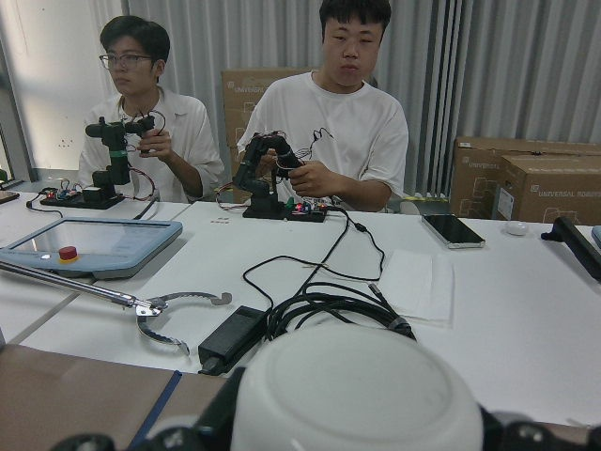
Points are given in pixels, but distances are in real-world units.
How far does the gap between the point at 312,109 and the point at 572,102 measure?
2.416 m

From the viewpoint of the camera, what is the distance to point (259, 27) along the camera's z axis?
119.71 inches

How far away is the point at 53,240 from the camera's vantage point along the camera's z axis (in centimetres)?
87.5

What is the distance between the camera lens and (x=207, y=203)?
1156 mm

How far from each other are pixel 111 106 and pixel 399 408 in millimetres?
1589

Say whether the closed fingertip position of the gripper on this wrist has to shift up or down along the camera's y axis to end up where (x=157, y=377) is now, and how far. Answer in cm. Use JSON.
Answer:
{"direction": "down", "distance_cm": 9.9}

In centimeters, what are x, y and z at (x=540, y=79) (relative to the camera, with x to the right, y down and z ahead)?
(159.9, -98.2, 292.7)

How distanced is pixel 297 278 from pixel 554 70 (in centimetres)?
291.7

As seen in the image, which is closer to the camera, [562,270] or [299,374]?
[299,374]

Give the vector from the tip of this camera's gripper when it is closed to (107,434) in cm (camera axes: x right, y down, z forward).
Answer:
(-18.5, 12.8, 22.6)

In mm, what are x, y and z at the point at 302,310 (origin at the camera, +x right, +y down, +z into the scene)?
(1, 131, 672)

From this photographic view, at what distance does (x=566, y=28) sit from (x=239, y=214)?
2.807m

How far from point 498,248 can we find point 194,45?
2.886 m

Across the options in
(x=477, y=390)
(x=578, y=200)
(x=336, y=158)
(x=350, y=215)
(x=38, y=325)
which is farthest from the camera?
(x=578, y=200)

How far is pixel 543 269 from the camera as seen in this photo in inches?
31.68

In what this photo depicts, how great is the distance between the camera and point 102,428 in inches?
15.42

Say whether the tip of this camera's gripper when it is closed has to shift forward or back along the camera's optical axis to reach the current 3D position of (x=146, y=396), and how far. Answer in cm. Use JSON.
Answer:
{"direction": "forward", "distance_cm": 26.7}

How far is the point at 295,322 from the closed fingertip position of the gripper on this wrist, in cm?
49.8

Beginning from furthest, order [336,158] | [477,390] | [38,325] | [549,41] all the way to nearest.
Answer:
1. [549,41]
2. [336,158]
3. [38,325]
4. [477,390]

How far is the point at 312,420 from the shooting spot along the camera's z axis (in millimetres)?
103

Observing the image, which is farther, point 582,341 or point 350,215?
point 350,215

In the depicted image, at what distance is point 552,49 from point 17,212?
3143 millimetres

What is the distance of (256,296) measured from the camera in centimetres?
73.2

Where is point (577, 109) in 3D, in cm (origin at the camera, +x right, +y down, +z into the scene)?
(184.9, -78.2, 292.8)

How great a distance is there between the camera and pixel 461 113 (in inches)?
122.33

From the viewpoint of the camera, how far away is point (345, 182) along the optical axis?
1267 millimetres

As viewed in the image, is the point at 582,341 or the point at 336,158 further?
the point at 336,158
